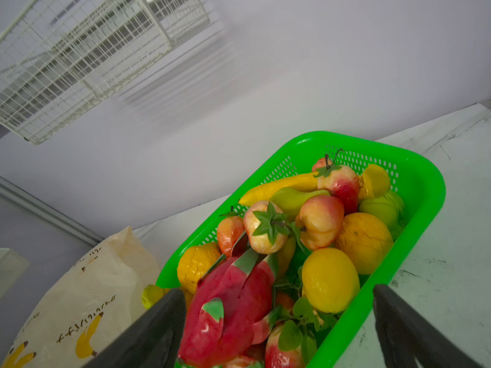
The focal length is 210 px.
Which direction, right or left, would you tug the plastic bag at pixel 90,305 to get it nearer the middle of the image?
Right.
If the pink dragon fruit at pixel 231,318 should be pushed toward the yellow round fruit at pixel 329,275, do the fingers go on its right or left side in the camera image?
Left.
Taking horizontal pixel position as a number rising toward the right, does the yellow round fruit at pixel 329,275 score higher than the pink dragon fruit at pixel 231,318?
Yes.
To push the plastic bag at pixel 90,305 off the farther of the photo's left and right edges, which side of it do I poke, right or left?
Left.
